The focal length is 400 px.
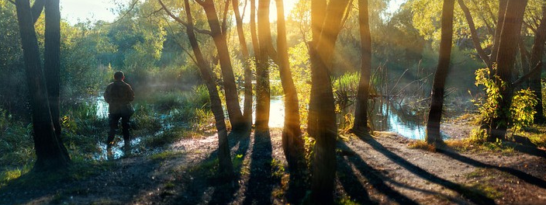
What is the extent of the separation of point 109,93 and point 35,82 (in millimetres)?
3471

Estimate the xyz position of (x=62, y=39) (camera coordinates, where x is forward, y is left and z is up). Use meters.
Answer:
(19.12, 10.14, 3.04)

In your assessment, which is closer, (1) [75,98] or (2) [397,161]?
(2) [397,161]

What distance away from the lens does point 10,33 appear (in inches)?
600

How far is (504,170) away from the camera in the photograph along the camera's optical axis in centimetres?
698

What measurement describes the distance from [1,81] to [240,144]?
10.6m

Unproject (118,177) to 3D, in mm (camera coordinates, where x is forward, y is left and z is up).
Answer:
(7253, 2821, -1364)

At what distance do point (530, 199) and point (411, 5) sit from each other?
15373 mm

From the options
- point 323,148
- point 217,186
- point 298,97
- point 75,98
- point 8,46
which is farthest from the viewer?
point 75,98

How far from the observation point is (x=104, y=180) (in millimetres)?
7029

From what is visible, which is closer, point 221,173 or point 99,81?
point 221,173

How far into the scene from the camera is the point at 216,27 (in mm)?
10684

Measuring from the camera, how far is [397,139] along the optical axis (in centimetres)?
1117

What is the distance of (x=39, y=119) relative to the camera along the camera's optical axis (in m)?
7.25

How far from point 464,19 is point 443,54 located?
1091cm

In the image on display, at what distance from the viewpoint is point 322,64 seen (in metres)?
5.52

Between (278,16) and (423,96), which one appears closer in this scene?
(278,16)

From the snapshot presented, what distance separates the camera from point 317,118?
18.1 feet

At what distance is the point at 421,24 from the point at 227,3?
10.1 m

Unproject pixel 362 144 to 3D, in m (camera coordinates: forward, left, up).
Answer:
(10.09, -2.26, -1.05)

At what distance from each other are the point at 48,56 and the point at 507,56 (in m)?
10.1

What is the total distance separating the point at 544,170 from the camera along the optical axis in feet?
22.8

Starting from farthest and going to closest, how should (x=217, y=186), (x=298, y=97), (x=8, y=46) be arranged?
(x=8, y=46) > (x=298, y=97) > (x=217, y=186)
